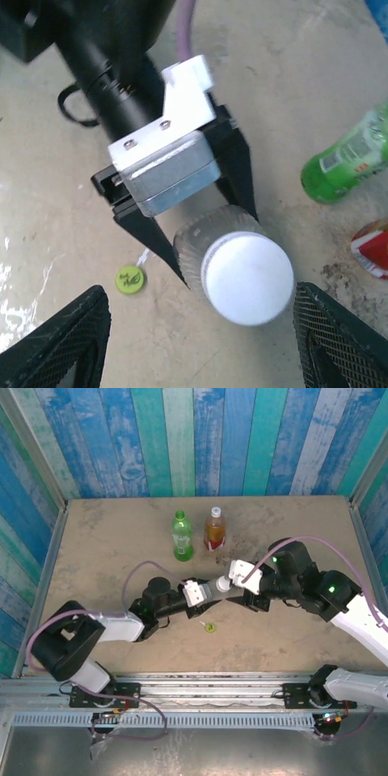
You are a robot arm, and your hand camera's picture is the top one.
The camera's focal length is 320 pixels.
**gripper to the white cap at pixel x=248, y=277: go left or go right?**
Right

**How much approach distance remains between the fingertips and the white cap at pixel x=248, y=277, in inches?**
About 1.4 inches

